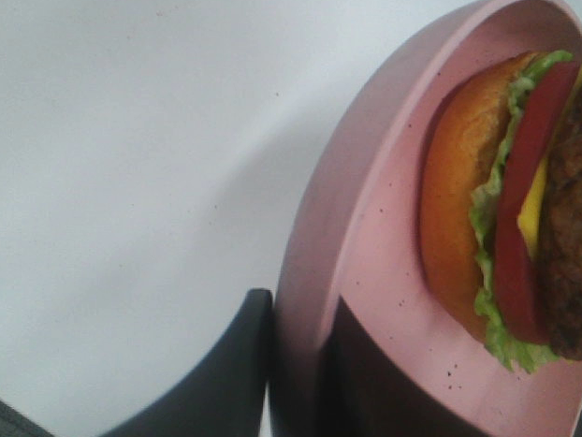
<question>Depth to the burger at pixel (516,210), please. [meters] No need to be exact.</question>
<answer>About 0.12 m from the camera.</answer>
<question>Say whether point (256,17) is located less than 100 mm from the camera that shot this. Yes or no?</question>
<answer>no</answer>
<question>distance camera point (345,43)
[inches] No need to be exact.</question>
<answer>13 in, roughly.</answer>
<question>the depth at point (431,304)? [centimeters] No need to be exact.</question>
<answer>About 16 cm.</answer>
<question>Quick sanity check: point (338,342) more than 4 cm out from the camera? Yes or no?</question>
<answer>yes</answer>
